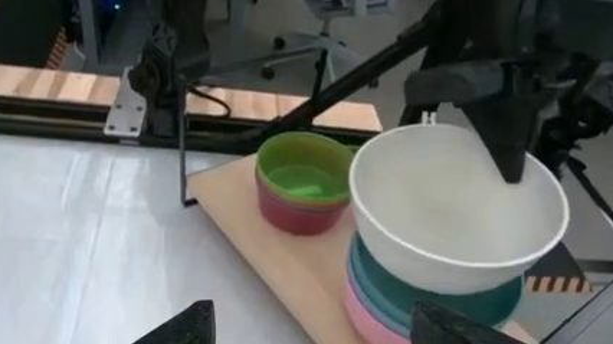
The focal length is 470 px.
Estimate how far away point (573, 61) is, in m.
0.337
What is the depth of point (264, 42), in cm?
298.6
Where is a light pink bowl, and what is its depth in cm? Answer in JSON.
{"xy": [380, 337], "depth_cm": 41.4}
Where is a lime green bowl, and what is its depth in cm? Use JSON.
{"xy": [304, 159], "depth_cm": 58.0}
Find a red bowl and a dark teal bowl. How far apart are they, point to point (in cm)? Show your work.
Red bowl: pixel (304, 222), depth: about 53.3 cm
Dark teal bowl: pixel (489, 305), depth: about 38.2 cm
Gap in the image plane: about 16.1 cm
Depth gap = 53.3 - 38.2 = 15.1 cm
Distance = sqrt(gap in the image plane^2 + depth gap^2) = sqrt(16.1^2 + 15.1^2) = 22.1 cm
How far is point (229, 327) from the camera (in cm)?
51.1
